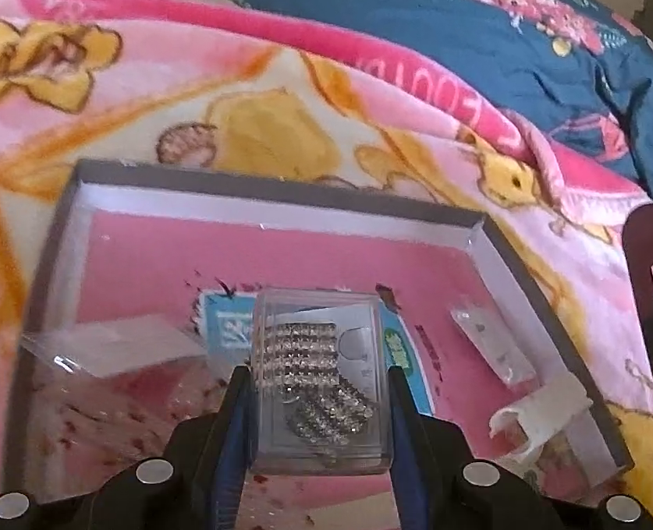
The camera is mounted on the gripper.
Need depth of pixel (328, 518) from the camera. I need it in cm. Round it. Write numbers in words.
Answer:
nineteen centimetres
Does pixel (452, 262) or pixel (456, 58) sit farther from the camera?
Answer:
pixel (456, 58)
Pixel (113, 377) — depth, in cm? Round it. Write numbers in words.
Answer:
eighteen centimetres
Of pixel (555, 385) and pixel (351, 261), is the latter farther from the camera?
Answer:
yes
Let me know the depth of pixel (568, 29). I need it in cm. Round it. Write numbers in words.
Answer:
fifty-four centimetres
